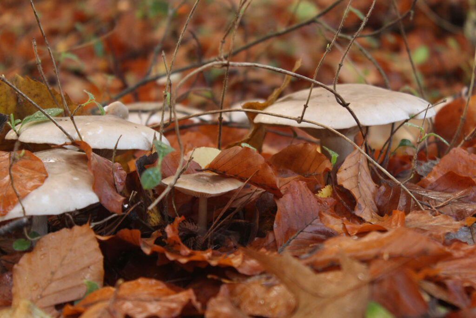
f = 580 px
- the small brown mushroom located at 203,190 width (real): 0.05 metres.
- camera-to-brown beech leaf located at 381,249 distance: 0.32 metres.
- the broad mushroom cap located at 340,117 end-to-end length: 0.14 metres.
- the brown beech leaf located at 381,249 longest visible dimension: 0.08 metres.
